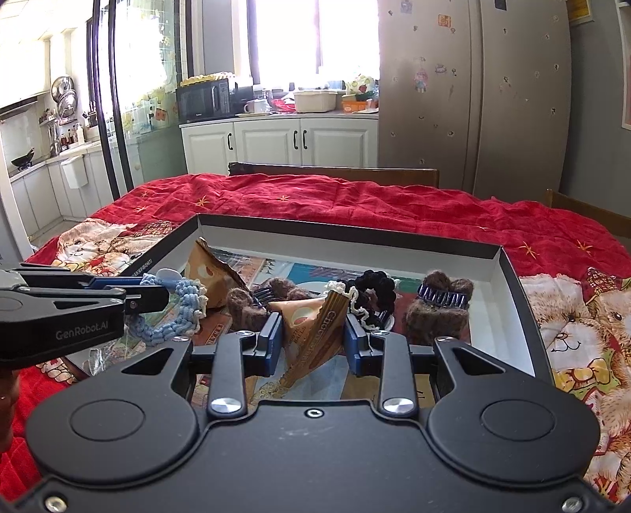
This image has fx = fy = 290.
From where the picture was taken, pixel (523,431) is about 38 mm away.
Comparing pixel (233,255) and pixel (79,197), the smaller distance from the camera belongs to pixel (233,255).
The estimated depth of pixel (147,71) from the camera is 1541 mm.
Measured from the camera, pixel (122,296) is 139 mm away.
The distance between the lens and pixel (508,150) is 1016 mm.
The range from the camera to pixel (165,140) is 1874 mm.
The Euclidean distance from pixel (147,71) to pixel (233,255) measures 2072 mm.
